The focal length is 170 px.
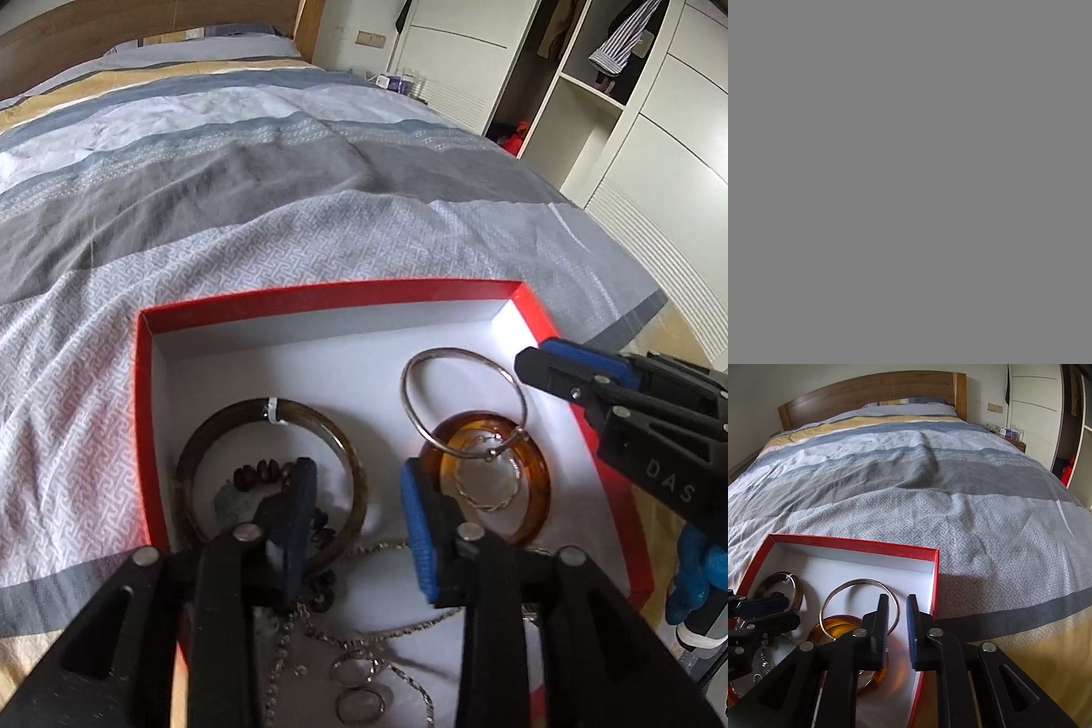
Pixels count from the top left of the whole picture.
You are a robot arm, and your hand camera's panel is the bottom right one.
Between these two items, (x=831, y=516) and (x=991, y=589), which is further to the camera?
(x=831, y=516)

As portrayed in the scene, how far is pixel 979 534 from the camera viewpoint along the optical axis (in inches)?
7.51

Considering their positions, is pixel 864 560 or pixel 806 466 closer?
pixel 864 560

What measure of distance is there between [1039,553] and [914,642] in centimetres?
18.6

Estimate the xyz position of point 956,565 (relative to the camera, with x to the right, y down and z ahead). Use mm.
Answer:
(47, 18, 167)

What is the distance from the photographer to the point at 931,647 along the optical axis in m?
0.071

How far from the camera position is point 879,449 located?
42.8 centimetres

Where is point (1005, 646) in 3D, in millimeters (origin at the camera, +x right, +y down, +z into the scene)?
(82, 82, 111)

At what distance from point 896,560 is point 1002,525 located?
0.145 m

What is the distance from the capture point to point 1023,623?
120mm

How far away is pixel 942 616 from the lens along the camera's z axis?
0.136 metres

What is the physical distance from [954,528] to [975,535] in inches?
0.96

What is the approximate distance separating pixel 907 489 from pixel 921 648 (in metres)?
0.213

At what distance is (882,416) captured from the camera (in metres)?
0.981

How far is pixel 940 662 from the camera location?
0.059m

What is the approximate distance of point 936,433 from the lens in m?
0.580

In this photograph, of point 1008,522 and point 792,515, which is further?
point 792,515
